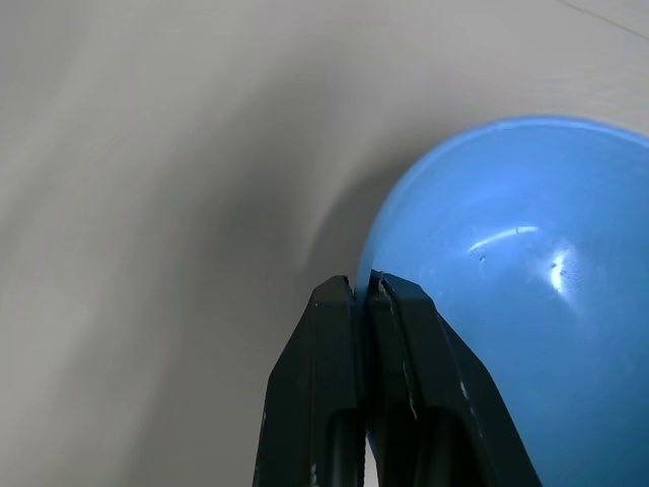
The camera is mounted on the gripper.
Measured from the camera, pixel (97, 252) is 14.6 centimeters away.
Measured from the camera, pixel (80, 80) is 16.4 centimeters away.
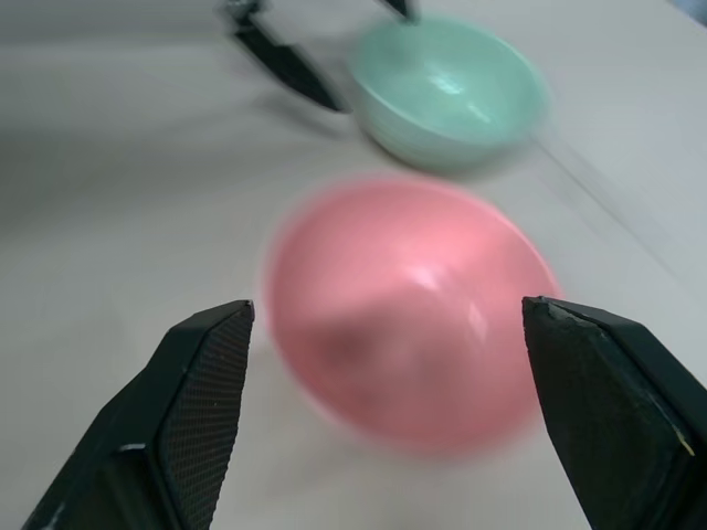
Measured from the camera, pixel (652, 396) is 6.1 centimeters away.
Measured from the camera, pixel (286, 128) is 29.1 centimeters away.
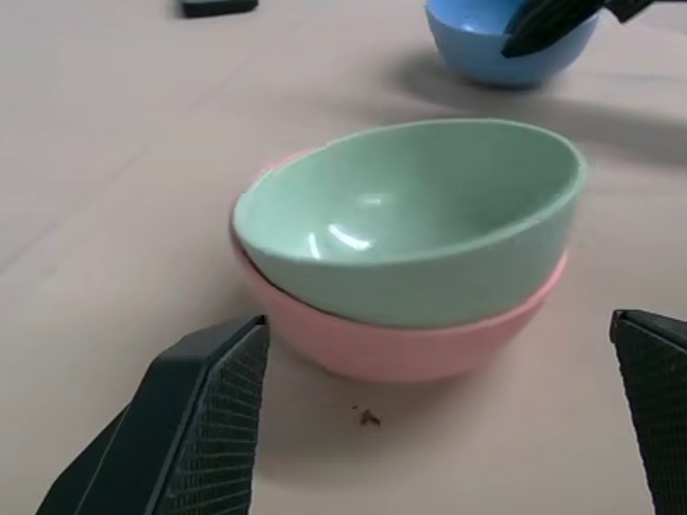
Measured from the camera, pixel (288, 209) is 29.0 centimeters away.
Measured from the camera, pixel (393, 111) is 47.7 centimeters away.
